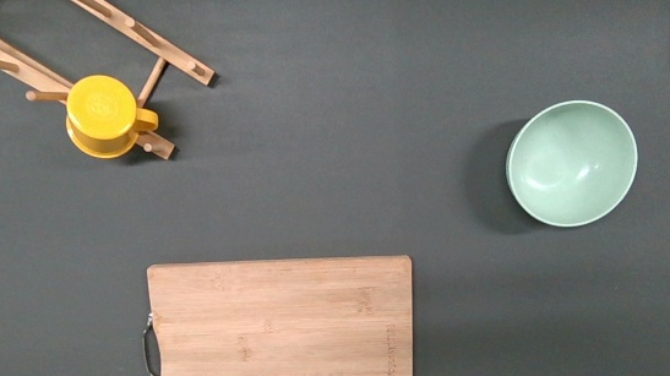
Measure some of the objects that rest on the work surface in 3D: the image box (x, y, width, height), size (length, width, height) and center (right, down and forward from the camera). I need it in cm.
1. mint green bowl: [506, 100, 131, 127], [12.9, 12.8, 4.5], [26.2, -2.5, 56.4] cm

